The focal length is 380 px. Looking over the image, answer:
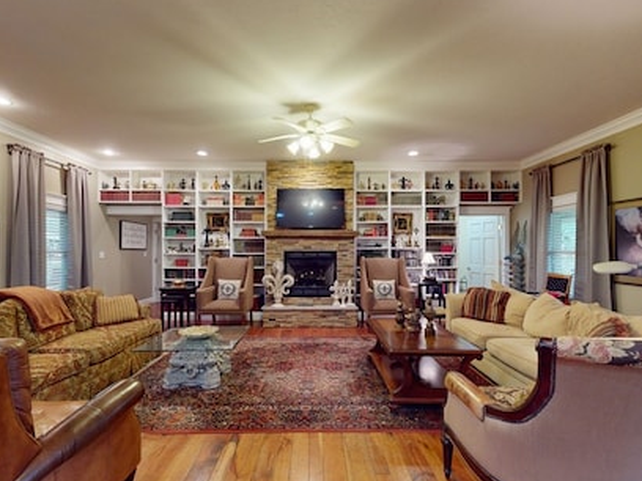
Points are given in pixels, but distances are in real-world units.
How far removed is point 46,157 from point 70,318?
9.69 ft

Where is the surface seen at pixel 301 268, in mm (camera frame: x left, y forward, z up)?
(355, 6694, -499)

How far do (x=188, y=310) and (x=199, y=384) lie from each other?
120 inches

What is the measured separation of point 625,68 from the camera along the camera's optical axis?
3.21m

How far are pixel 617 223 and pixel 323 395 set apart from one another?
13.3 ft

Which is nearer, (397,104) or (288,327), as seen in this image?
(397,104)

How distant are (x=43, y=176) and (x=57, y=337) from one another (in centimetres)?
271

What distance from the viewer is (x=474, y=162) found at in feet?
22.2

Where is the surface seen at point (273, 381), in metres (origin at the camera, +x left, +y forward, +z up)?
(0.44, 3.43, -1.30)

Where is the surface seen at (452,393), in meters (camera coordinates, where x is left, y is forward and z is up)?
(-0.71, 2.04, -0.83)

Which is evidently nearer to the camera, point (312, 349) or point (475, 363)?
point (475, 363)

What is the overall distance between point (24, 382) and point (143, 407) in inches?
69.3

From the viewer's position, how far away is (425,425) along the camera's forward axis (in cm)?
266

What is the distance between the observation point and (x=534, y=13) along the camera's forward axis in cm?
242

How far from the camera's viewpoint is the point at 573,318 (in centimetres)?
314

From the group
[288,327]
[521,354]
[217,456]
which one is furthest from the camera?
[288,327]

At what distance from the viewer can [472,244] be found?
7.78m

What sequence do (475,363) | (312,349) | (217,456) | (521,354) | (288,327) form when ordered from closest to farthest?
(217,456), (521,354), (475,363), (312,349), (288,327)

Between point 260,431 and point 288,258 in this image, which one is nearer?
point 260,431

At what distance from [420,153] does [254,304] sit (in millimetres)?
3708

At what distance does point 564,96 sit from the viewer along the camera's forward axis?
3.81m

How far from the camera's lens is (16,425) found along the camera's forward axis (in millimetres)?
1225

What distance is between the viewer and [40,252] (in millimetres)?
4730
